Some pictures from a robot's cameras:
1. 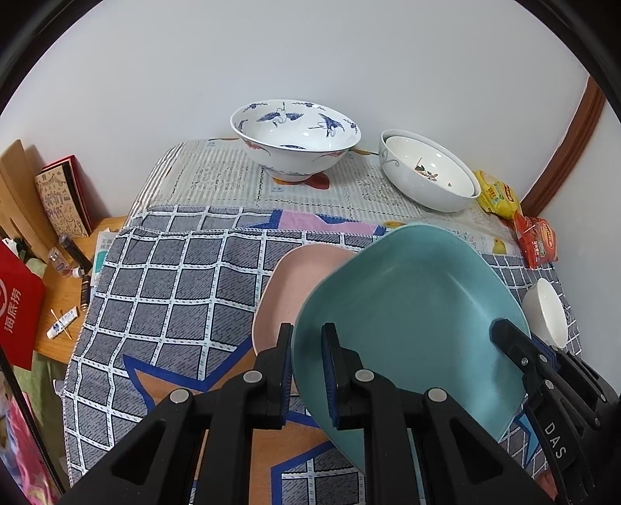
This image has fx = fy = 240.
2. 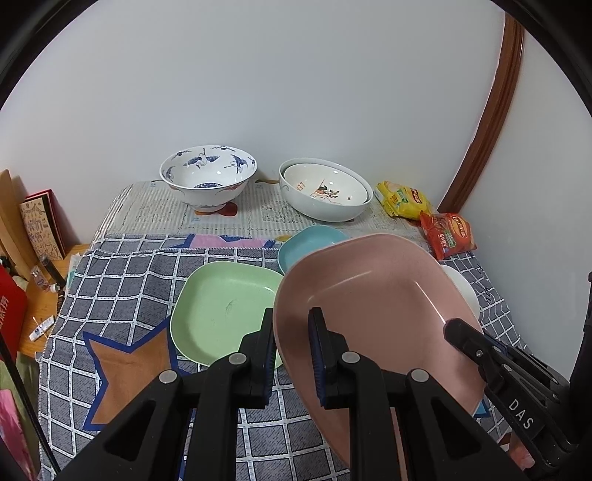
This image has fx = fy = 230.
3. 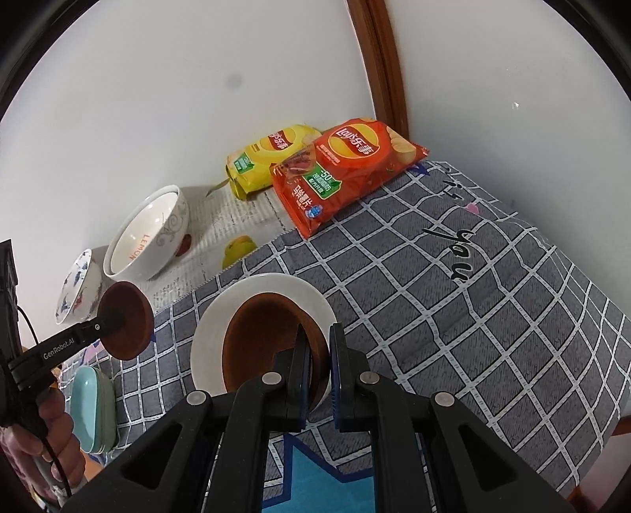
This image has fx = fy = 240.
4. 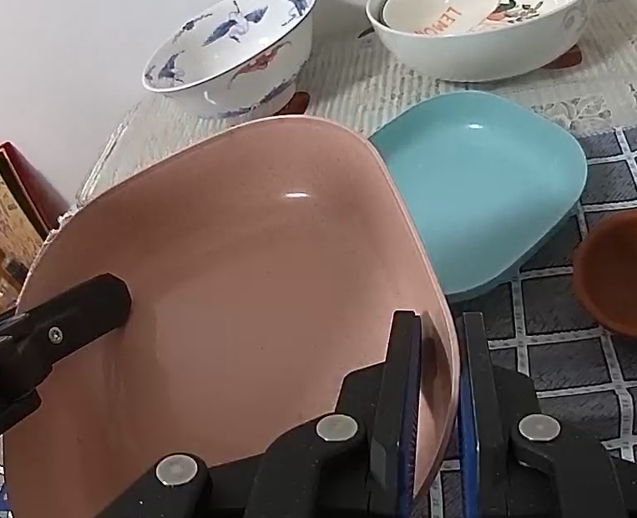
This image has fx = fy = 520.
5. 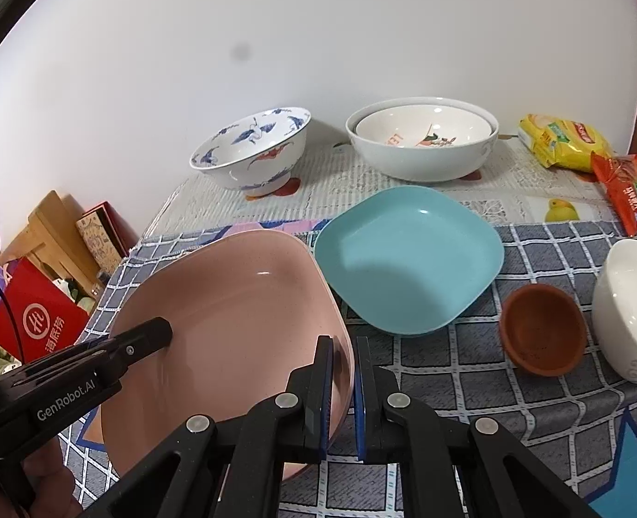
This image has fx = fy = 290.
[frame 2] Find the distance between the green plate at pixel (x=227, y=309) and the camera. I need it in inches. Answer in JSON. {"answer_in": 10.9}
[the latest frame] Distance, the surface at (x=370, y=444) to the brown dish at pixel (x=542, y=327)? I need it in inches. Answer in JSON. {"answer_in": 7.2}
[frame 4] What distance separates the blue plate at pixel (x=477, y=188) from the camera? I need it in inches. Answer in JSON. {"answer_in": 12.1}
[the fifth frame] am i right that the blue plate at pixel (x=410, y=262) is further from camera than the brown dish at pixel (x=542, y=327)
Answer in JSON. {"answer": true}
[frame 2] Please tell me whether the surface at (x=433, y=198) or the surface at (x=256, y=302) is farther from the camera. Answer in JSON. {"answer": "surface at (x=433, y=198)"}
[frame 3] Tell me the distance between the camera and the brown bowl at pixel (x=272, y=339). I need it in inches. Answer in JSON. {"answer_in": 5.3}
